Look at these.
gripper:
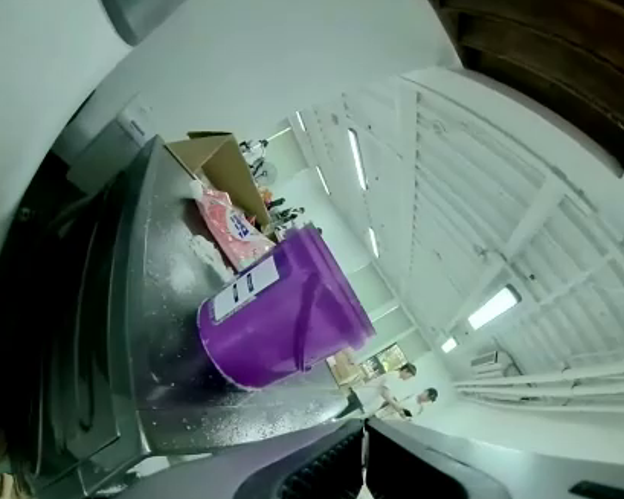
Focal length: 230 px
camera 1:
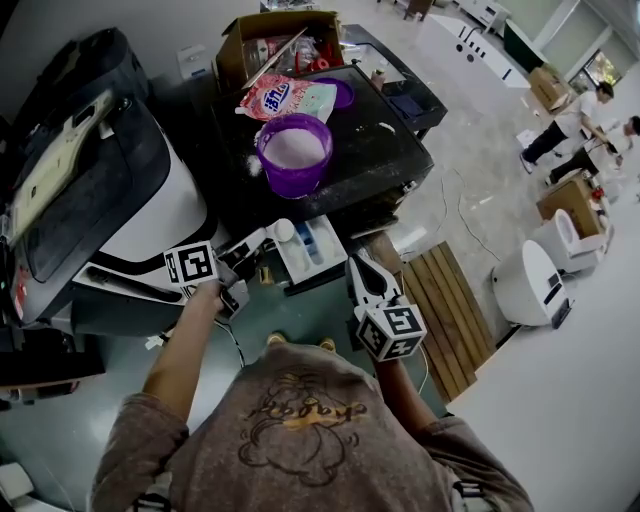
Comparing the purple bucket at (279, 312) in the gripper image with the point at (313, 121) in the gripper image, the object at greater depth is the point at (313, 121) in the gripper image.
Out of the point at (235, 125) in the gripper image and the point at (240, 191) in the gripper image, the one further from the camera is the point at (235, 125) in the gripper image.
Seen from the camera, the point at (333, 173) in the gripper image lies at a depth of 4.53 meters.
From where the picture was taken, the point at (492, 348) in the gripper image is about 2.54 meters away.
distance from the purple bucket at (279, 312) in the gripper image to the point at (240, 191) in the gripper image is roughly 1.02 meters
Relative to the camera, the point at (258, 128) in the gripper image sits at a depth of 1.41 meters.
